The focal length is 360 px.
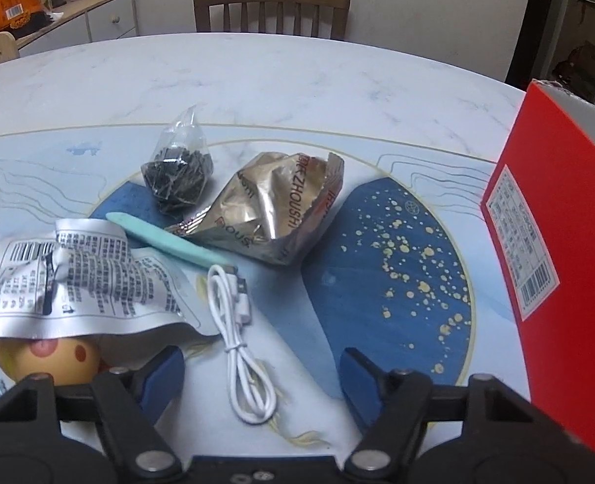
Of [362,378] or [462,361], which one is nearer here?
[362,378]

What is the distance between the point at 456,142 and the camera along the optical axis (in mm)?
324

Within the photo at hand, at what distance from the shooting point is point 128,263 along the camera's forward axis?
6.00 inches

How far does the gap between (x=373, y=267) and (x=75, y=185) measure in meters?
0.220

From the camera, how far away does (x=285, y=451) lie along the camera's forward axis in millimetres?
135

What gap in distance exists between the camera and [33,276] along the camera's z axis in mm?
116

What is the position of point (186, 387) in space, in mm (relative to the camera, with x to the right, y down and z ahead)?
(-49, 65, 149)

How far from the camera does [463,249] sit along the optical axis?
22.5 cm

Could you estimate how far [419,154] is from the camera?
0.298 m

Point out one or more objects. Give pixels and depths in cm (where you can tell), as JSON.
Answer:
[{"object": "white USB cable", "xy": [241, 342]}, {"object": "yellow toy ball", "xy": [47, 359], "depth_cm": 10.5}]

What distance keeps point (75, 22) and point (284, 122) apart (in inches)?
30.88

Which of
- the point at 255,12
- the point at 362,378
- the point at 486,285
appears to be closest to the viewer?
the point at 362,378

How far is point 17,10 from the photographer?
1.553ft

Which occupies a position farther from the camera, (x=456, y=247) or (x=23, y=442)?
(x=456, y=247)

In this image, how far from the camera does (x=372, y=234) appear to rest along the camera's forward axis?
225 millimetres

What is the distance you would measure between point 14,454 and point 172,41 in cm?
57.1

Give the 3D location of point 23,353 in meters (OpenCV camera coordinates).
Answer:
(-0.101, 0.040, 0.103)

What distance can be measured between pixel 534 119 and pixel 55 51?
70.8 cm
